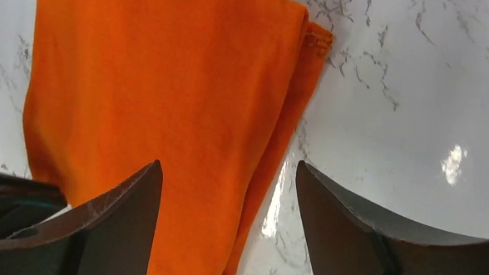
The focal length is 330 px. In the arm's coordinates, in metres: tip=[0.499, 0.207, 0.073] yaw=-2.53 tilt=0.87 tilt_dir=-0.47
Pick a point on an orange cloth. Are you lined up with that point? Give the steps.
Orange cloth: at (186, 71)
Where the gripper would land if lowered straight down: (255, 159)
Gap right in the picture: about -0.039 m
Gap up in the picture: about 0.047 m
Picture right, in the arm's axes = (cos(yaw), sin(yaw)) = (cos(-2.53), sin(-2.53)) = (-0.819, -0.574)
Picture up, in the arm's axes = (-sin(yaw), cos(yaw)) = (0.574, -0.819)
Move = gap right * picture right + gap up * picture up = -0.039 * (-0.819, -0.574) + 0.047 * (0.574, -0.819) = (0.059, -0.016) m
Goal = tip + move = (0.499, 0.207) + (0.059, -0.016) = (0.558, 0.191) m
Length of the move = sqrt(0.059^2 + (-0.016)^2) = 0.061 m
Lined up (within 0.02 m)? 0.061 >= 0.02, so no
